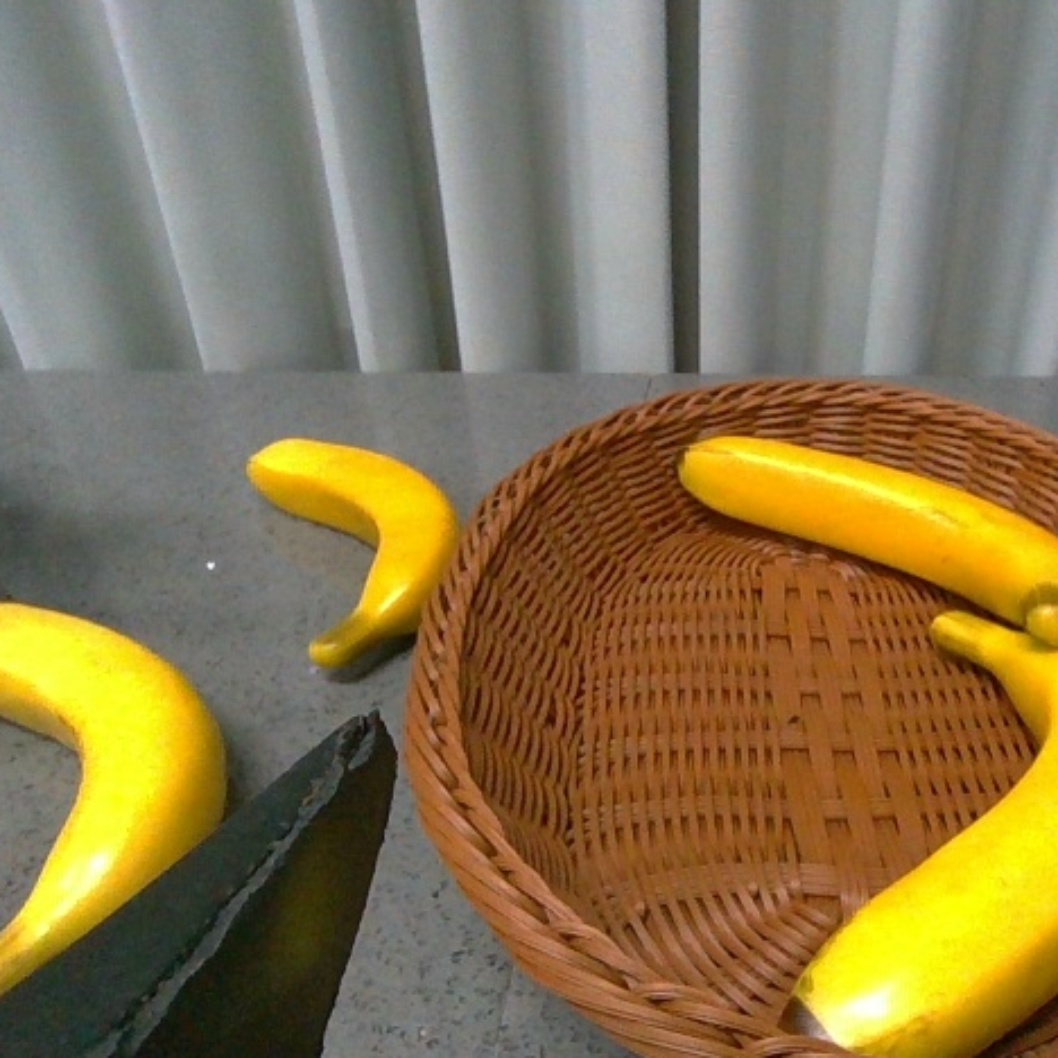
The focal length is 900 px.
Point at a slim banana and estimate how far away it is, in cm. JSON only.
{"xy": [914, 523], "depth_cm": 36.2}
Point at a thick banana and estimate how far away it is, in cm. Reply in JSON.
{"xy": [55, 674], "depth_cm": 30.3}
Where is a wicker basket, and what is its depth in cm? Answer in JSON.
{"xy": [692, 726], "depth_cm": 31.4}
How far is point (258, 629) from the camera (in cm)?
38.4
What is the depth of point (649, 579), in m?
0.388
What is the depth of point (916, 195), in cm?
58.7
